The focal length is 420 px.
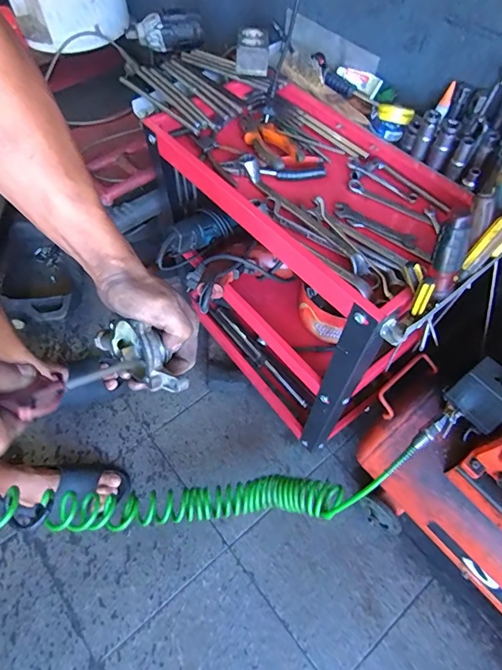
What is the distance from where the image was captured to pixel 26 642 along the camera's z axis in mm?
748

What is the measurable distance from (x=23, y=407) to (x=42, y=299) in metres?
0.816

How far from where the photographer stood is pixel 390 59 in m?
0.644

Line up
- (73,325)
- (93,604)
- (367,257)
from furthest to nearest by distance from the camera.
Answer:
1. (73,325)
2. (93,604)
3. (367,257)

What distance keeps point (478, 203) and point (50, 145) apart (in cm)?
43.6

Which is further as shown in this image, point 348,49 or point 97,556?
point 97,556

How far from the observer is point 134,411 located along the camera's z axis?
968mm

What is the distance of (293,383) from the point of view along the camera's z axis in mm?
925

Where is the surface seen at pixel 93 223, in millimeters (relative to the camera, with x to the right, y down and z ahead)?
(-136, -97, 360)

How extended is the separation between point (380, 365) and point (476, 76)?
0.410 metres

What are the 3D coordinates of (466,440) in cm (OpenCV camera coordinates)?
(33.0, 16.1, 63.7)

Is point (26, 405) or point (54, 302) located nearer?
point (26, 405)

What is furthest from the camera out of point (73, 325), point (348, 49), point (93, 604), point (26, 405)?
point (73, 325)

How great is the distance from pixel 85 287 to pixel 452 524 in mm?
974

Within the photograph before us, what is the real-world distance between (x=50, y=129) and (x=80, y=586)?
811mm

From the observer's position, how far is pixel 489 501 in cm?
60.1

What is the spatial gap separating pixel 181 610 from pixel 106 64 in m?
1.263

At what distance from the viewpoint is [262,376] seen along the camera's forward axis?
0.933 metres

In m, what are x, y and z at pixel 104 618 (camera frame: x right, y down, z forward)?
(-0.271, 0.524, 0.771)

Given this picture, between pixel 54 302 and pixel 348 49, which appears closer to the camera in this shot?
pixel 348 49

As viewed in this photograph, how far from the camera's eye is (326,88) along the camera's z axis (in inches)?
26.47

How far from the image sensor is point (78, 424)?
3.120ft

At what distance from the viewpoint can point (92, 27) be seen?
999 millimetres
